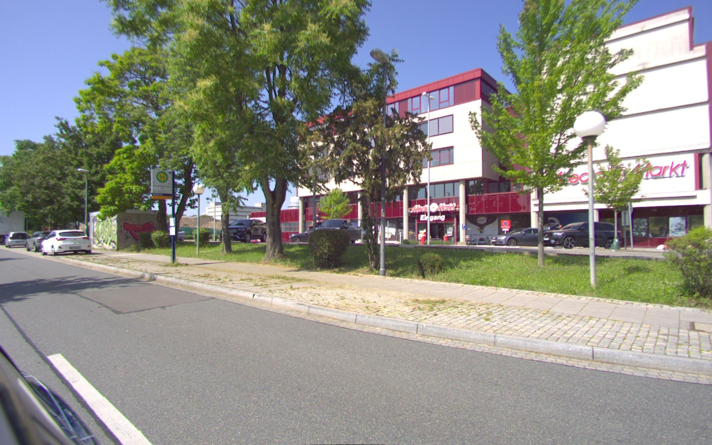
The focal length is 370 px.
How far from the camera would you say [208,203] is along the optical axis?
16.9 metres

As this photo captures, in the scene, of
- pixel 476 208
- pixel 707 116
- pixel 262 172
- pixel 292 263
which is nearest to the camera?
pixel 262 172

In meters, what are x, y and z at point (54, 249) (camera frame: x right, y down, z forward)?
(-16.38, 1.49, 20.49)

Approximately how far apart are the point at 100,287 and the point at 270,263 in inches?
217

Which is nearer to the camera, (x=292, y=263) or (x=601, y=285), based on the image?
(x=601, y=285)

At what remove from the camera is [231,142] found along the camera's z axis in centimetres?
1303

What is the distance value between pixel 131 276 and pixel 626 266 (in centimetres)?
1388

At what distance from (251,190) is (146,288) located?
444 cm

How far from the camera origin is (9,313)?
21.8ft

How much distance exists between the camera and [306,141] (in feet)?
37.6

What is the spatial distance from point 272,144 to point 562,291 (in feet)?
30.4

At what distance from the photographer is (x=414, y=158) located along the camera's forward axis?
9.97 meters

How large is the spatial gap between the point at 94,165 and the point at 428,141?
113ft

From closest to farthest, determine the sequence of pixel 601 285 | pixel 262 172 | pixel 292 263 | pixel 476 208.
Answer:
pixel 601 285 < pixel 262 172 < pixel 292 263 < pixel 476 208

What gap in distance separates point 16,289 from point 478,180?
39.0 metres

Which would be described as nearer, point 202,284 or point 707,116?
point 202,284

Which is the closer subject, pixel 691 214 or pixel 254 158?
pixel 254 158

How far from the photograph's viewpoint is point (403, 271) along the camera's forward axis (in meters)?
10.6

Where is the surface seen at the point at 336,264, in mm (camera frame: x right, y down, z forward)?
(-453, 1379, 12071)

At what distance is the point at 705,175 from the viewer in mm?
33563

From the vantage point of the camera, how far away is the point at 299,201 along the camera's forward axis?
59.3 m

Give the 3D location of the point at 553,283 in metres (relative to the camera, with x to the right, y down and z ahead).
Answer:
(4.36, 1.30, 7.96)

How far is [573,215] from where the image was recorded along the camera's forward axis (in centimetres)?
3857
